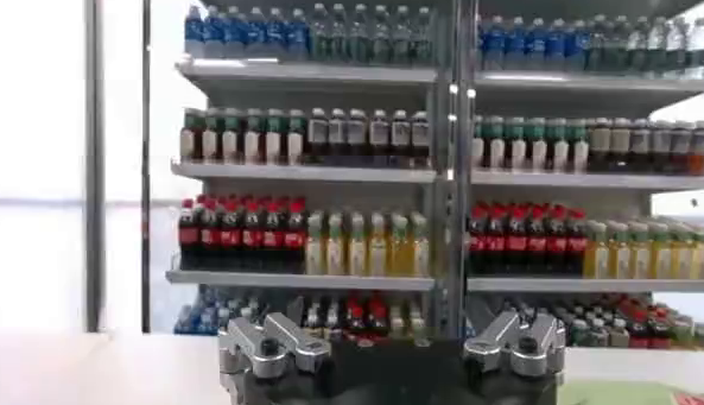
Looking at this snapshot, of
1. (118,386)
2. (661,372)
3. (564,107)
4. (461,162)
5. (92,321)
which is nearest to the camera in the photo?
(118,386)

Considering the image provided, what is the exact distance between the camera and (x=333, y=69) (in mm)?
1367

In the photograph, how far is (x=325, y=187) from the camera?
1.62 m

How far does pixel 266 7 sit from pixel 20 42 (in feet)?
4.26

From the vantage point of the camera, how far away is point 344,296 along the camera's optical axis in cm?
150.8

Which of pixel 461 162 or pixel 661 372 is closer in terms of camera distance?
pixel 661 372

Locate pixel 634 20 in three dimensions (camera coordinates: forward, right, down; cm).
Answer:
(139.3, 102.8, -66.1)

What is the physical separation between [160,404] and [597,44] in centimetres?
163.7

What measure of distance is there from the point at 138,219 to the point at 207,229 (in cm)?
86.2

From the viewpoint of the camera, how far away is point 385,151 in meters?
1.38

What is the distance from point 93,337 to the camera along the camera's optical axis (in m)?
0.60

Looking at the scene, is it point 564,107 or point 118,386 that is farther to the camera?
point 564,107

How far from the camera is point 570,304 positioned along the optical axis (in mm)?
1507

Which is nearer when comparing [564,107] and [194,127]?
[194,127]

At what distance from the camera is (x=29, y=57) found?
196.0 centimetres

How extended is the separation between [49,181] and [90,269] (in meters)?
0.49

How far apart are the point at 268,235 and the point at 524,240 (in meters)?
0.87

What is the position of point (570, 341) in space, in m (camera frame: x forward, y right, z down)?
(1.316, 0.755, 0.479)

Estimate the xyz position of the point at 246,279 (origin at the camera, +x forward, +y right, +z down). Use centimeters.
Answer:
(128.6, -34.4, 25.2)

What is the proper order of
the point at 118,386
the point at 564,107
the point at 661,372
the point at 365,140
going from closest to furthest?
the point at 118,386 < the point at 661,372 < the point at 365,140 < the point at 564,107

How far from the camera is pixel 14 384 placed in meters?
0.47

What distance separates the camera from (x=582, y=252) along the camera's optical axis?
1336 millimetres

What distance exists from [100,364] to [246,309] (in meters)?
0.83
